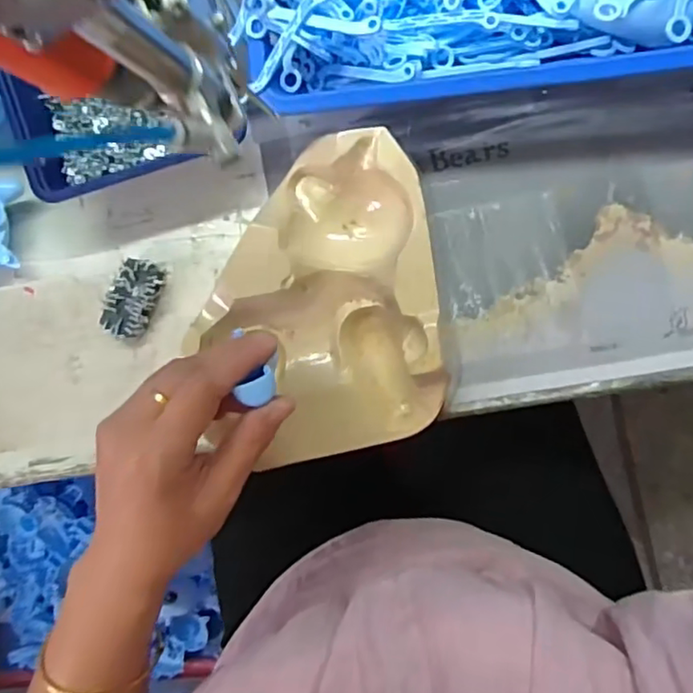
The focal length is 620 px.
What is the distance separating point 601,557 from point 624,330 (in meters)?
0.259

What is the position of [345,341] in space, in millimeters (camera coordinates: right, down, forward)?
(-1, -4, 383)

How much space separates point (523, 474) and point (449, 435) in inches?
2.89

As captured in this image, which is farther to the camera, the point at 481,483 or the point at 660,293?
the point at 481,483

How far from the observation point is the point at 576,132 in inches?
14.74

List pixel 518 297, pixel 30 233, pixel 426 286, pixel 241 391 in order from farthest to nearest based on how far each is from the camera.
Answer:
pixel 30 233, pixel 518 297, pixel 426 286, pixel 241 391

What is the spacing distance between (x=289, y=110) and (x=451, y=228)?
0.126m

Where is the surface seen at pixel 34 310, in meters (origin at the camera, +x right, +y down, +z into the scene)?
(-0.228, -0.028, 0.449)

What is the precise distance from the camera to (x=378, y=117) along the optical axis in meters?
0.394

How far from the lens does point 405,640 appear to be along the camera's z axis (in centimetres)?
28.4

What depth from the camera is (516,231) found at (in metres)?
0.383

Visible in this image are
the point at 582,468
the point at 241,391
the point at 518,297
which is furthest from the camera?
the point at 582,468

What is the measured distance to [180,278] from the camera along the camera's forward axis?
43.1 cm

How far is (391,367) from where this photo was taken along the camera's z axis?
388 millimetres

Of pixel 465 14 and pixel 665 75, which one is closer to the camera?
pixel 465 14

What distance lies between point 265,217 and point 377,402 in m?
0.132

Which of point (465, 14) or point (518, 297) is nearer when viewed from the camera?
point (465, 14)

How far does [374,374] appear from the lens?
1.262 feet

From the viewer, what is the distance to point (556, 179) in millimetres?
377

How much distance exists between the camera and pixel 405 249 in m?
0.349

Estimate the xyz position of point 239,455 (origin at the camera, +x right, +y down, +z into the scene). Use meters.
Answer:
(-0.052, 0.052, 0.309)

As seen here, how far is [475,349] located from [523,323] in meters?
0.034

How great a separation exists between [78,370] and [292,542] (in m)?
0.262
